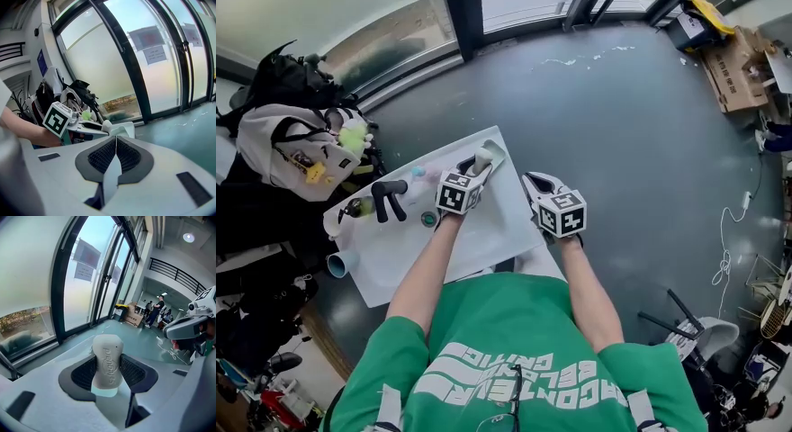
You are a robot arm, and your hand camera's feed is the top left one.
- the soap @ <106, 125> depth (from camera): 212 millimeters
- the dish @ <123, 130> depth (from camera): 264 millimeters
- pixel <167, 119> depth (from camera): 856 millimeters
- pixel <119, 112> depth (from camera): 1431 millimeters
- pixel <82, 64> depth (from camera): 940 millimeters
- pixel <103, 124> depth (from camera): 218 millimeters
